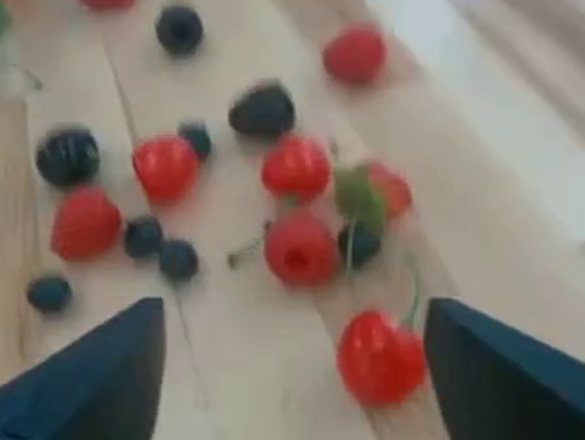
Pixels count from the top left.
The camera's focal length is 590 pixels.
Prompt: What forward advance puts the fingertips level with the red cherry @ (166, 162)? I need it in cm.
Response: Approximately 11.6 cm

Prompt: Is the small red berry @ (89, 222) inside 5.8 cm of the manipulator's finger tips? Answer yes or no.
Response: No

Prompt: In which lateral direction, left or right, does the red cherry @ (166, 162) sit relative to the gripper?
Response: Left

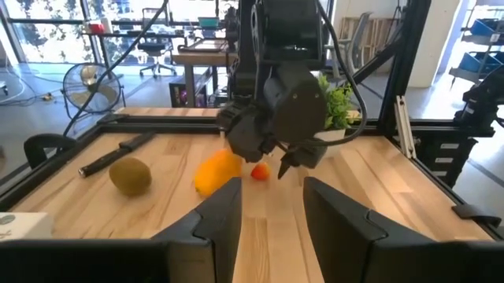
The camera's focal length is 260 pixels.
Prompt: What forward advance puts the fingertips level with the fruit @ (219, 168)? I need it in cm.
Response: Approximately 29.4 cm

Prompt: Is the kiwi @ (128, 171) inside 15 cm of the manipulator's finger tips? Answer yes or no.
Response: No

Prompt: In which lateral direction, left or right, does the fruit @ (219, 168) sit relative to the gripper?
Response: Left

